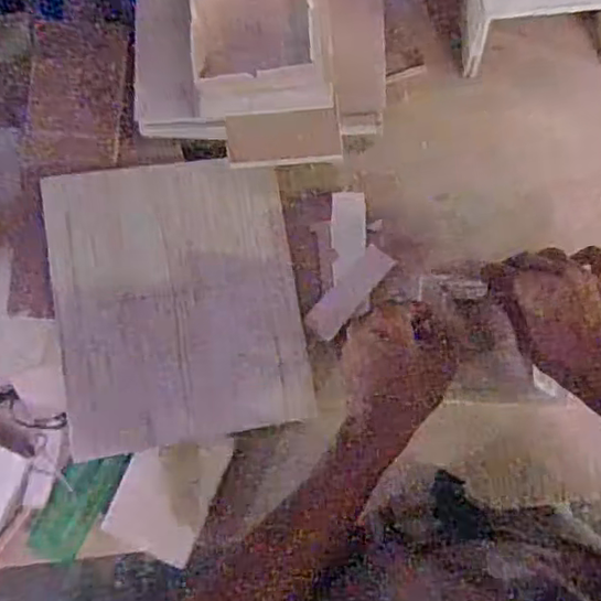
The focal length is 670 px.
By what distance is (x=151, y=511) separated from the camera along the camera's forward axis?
598 mm

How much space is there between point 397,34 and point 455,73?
6.8 centimetres

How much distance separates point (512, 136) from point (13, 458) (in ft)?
1.75

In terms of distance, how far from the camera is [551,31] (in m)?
0.58

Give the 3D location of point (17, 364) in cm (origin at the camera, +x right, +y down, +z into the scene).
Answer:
(-25.1, 5.7, 61.6)

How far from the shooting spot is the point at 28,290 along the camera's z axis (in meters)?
0.61

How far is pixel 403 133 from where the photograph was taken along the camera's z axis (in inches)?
23.93

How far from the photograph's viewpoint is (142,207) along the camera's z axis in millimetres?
599

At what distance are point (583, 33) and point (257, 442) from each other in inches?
18.66

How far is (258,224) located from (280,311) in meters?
0.08

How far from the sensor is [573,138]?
0.58 meters

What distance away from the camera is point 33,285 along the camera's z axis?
2.014ft

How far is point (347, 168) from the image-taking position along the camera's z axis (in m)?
0.61

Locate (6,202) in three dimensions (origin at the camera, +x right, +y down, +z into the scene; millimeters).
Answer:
(-256, -86, 603)

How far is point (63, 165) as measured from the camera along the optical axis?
617 mm

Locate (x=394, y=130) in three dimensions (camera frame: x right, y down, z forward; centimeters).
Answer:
(8.7, -15.7, 60.8)

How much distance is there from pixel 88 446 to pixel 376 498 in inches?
9.62

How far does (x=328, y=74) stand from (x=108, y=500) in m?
0.42

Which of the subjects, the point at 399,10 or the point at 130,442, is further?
the point at 399,10
